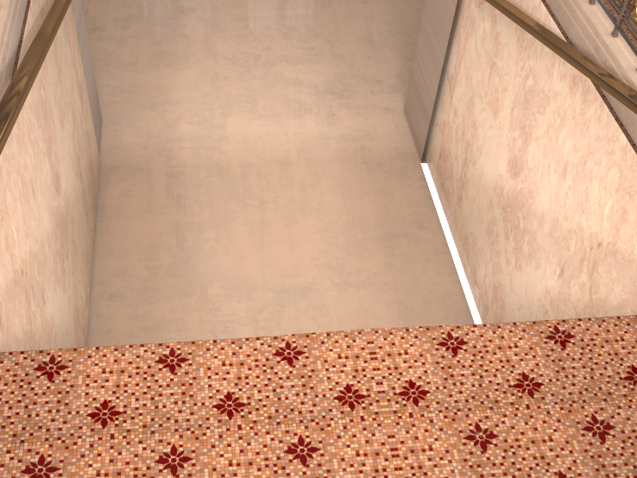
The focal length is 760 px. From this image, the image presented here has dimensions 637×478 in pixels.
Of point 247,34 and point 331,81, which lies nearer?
point 331,81

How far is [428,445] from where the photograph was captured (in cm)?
338

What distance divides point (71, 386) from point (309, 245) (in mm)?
5137

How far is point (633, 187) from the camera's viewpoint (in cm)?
506

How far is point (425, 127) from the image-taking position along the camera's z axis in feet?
30.8

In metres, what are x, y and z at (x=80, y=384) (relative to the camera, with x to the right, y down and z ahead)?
(-1.11, 0.68, 3.47)

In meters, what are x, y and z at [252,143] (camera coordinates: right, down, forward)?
(-0.83, -1.18, 9.65)

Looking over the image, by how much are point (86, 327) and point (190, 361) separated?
13.3 feet

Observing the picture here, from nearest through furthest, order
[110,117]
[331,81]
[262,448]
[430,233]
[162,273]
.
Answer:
[262,448]
[162,273]
[430,233]
[110,117]
[331,81]

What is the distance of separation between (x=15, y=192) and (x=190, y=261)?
132 inches

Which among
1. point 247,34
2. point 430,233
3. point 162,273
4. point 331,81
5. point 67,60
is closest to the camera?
point 67,60

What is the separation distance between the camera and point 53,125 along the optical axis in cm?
640

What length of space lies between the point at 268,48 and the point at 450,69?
3.45 metres

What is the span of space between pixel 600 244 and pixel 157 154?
18.6 ft

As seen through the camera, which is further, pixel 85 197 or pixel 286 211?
pixel 286 211

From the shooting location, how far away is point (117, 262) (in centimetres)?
805

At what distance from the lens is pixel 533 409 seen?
3.57 metres

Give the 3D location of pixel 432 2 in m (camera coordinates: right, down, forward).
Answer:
(1.28, -2.65, 8.96)

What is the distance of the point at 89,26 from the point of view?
1129 cm

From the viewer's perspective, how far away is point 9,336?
14.7 feet

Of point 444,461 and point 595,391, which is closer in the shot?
point 444,461

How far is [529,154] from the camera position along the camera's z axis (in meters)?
6.64

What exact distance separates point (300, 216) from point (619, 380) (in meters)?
5.40
